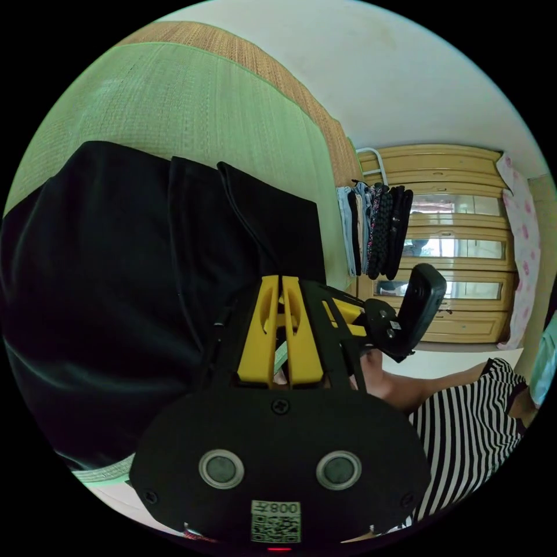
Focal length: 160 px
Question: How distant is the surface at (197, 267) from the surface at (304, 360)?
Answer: 0.18 metres

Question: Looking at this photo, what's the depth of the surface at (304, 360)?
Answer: 0.07 metres

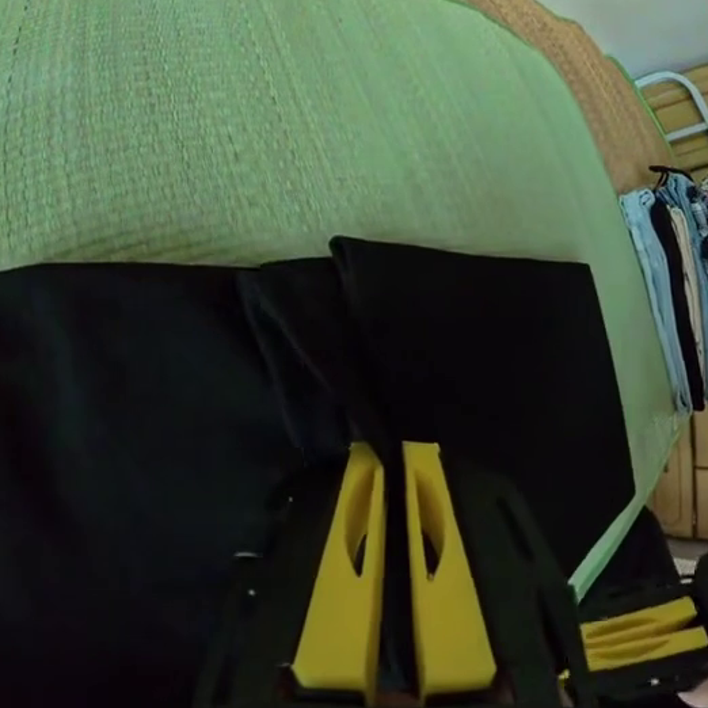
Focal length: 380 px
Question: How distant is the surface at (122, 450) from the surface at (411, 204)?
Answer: 0.25 metres

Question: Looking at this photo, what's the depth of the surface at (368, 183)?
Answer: 0.27 metres

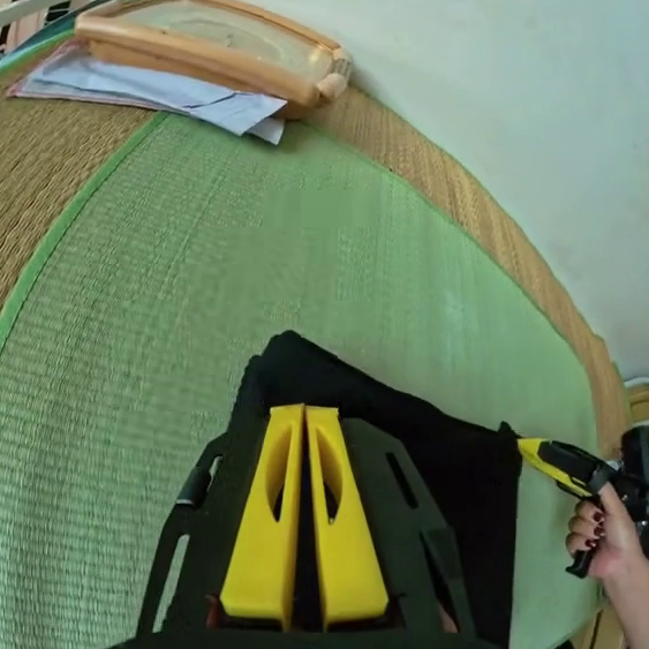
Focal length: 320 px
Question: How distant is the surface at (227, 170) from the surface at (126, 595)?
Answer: 0.44 metres

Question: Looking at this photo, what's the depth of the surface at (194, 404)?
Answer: 0.24 metres

